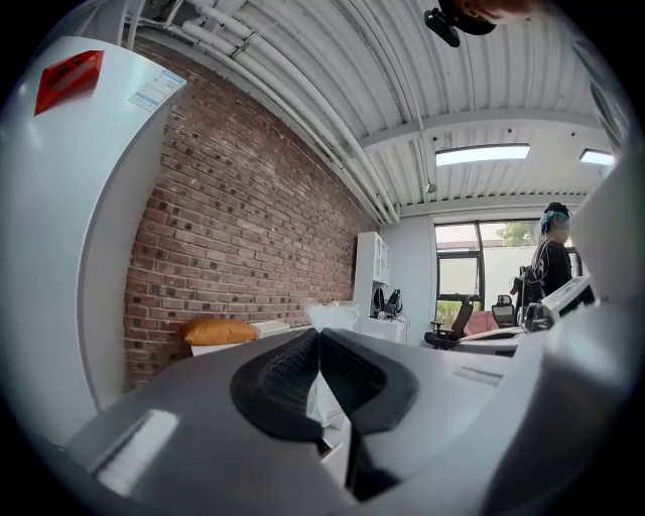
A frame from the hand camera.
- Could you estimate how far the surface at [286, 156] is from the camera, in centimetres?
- About 118.8 cm.
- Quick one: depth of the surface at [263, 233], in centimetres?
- Maybe 102.3 cm.
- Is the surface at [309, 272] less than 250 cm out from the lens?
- Yep.
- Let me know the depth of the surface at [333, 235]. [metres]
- 1.730 m, roughly.
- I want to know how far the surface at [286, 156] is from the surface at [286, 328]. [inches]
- They're about 54.4 in apart.
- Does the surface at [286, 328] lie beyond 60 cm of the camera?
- Yep.
